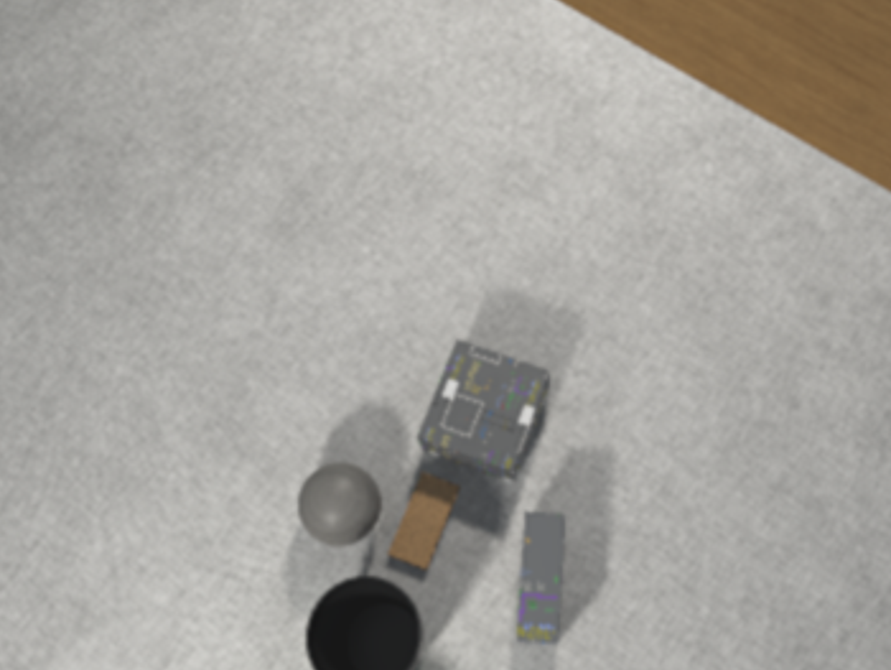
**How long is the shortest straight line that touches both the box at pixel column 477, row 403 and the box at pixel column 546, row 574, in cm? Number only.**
3.4

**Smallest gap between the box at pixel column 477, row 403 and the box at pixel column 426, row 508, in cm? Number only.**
1.8

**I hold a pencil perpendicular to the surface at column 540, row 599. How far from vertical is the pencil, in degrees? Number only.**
0

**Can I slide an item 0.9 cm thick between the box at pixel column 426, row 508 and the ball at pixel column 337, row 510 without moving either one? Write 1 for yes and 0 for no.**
1

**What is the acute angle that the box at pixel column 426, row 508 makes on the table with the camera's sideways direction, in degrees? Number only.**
68

